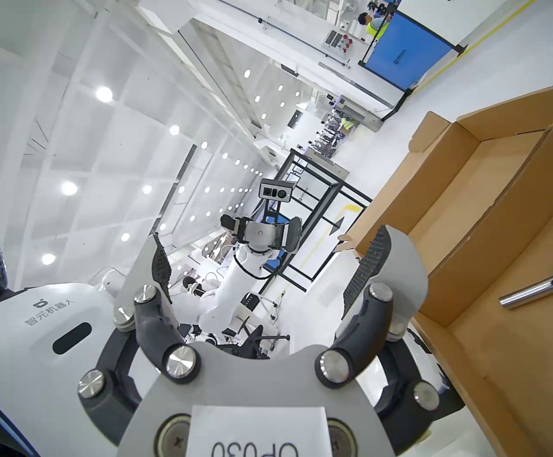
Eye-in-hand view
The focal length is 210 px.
- Checking: how far is the spot at pixel 164,64 from my camera right now in metres? Just the number.
= 2.95
- Compute the depth of the spot at pixel 104,11 in camera coordinates. Measure in metres. Just the number.
= 2.01
- Guess how far the spot at pixel 491,172 is from the lens. Measure in metres. Just the number.
= 0.32
- quick q: the spot at pixel 426,65 farther from cam than the spot at pixel 417,31? Return a boolean.
= True
- I need to know which of the spot at pixel 161,264 and the spot at pixel 180,22 is farther from the camera.
= spot at pixel 180,22
- What is the Euclidean distance between the spot at pixel 180,22 and the spot at pixel 161,264 in metres? Just the number.
= 3.46
